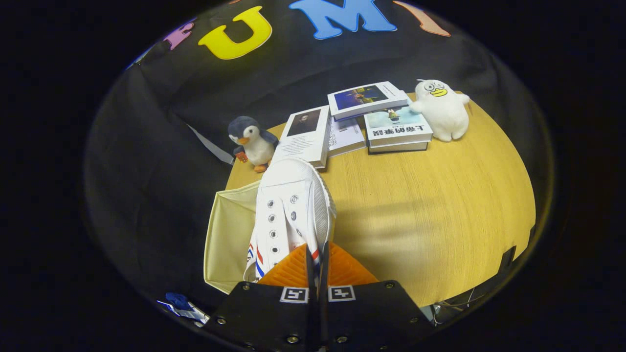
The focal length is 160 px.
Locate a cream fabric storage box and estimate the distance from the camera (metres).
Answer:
(230, 234), 0.353 metres

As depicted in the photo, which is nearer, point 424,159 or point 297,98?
point 424,159

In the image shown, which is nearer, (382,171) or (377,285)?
(377,285)

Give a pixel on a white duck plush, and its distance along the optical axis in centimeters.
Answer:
(442, 110), 26.9 centimeters

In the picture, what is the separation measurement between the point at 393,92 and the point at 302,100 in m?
0.44

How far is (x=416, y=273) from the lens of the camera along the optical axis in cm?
23.7

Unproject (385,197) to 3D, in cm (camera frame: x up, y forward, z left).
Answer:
(-4.1, 35.4, -16.0)

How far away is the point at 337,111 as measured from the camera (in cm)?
43.0

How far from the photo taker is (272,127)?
0.74 m

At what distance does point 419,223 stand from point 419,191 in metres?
0.09

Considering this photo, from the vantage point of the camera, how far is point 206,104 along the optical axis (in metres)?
0.63

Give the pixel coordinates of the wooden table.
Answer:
(430,205)

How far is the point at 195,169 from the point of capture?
788mm

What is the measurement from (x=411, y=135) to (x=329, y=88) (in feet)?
1.61

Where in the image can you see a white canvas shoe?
(291, 210)

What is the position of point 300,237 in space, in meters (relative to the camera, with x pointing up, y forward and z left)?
(-0.058, 0.139, 0.016)

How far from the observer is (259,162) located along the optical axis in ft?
1.82

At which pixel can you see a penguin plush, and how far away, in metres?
[252, 142], 0.485 metres

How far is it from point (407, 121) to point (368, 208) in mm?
278

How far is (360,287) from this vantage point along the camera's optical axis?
65 millimetres

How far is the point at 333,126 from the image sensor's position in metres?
0.51

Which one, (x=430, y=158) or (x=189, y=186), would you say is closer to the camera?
(x=430, y=158)
